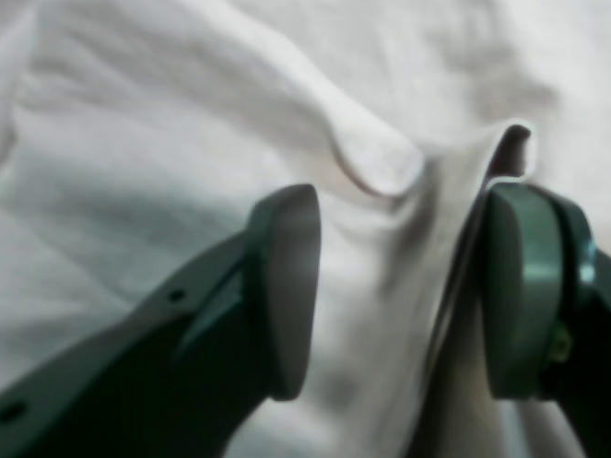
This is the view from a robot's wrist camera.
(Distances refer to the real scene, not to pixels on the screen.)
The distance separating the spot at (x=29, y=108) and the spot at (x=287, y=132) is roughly 7.0 centimetres.
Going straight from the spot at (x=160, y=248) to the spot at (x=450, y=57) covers 9.6 centimetres.
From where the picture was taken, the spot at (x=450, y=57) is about 14.4 centimetres away.
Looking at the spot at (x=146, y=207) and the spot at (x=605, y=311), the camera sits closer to the spot at (x=605, y=311).
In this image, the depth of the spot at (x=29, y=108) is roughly 15.1 centimetres.
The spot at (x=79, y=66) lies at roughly 14.5 centimetres from the camera.
